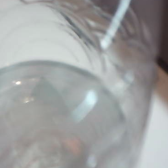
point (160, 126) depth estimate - 37.1 centimetres.
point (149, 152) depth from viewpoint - 31.9 centimetres.
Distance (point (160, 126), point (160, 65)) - 19.9 centimetres.
